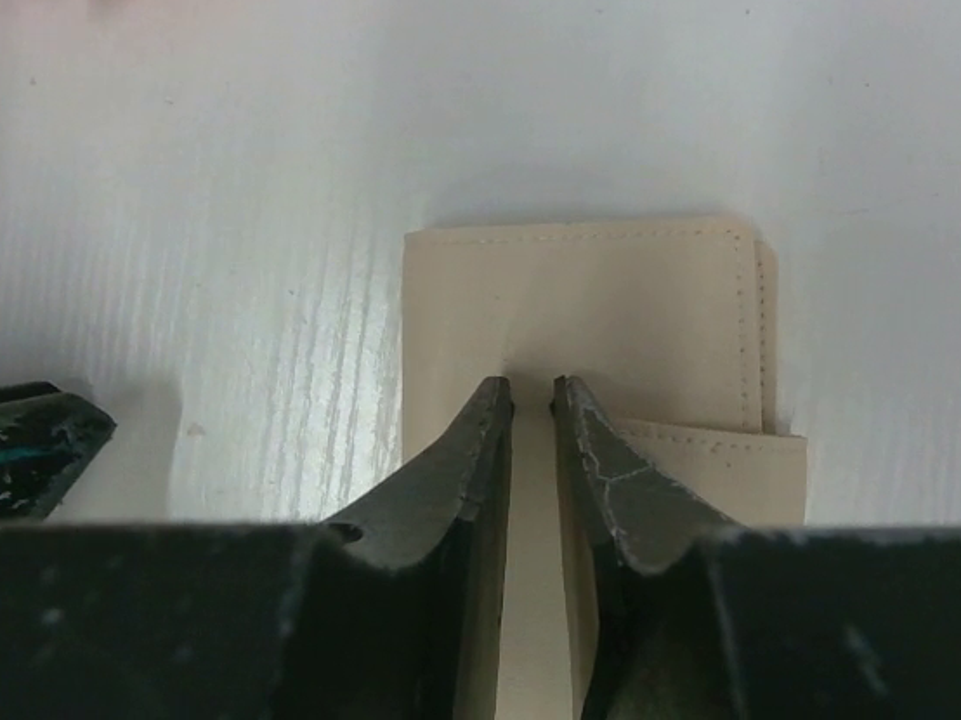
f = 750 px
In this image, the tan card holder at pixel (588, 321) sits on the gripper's right.
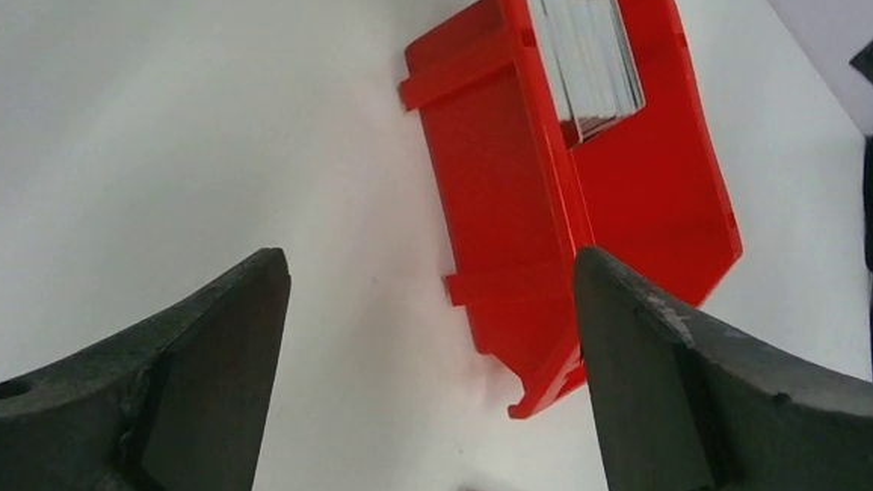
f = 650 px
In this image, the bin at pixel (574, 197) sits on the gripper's right.
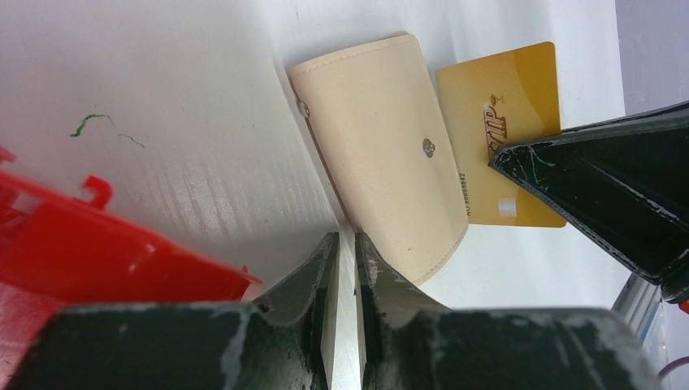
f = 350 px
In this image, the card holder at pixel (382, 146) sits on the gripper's right.
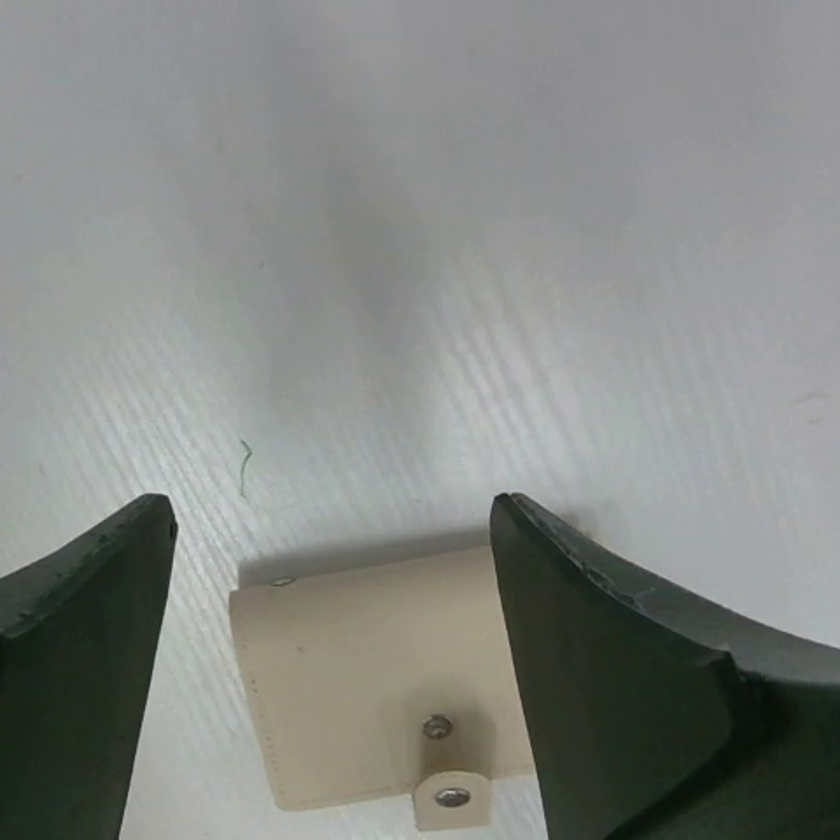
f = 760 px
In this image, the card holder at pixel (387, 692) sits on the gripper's right.
